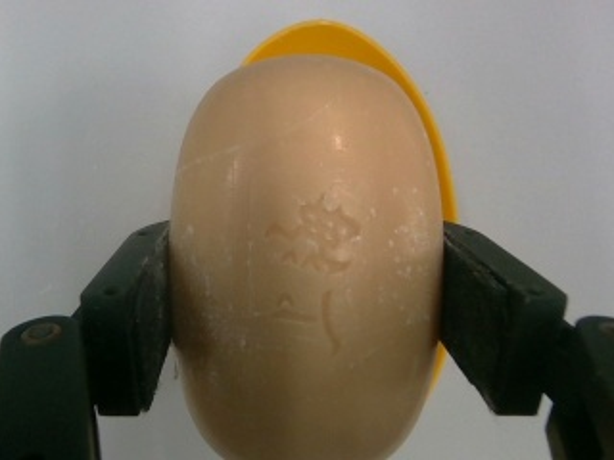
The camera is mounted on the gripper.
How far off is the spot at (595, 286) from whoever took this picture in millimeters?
roughly 193 millimeters
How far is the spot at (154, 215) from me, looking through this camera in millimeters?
roughly 163 millimeters
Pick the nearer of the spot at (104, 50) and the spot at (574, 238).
the spot at (104, 50)
